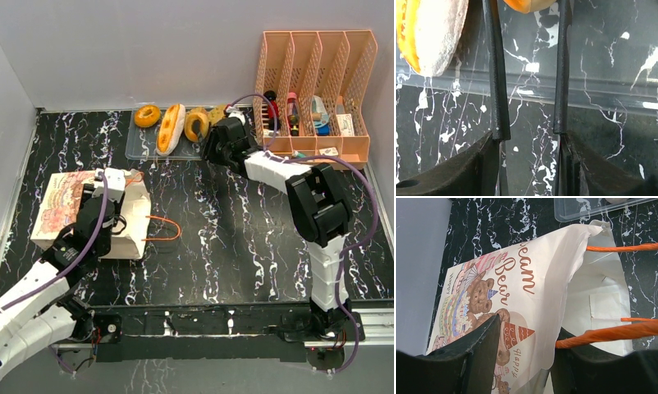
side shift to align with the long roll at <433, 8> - Left 0.072 metres
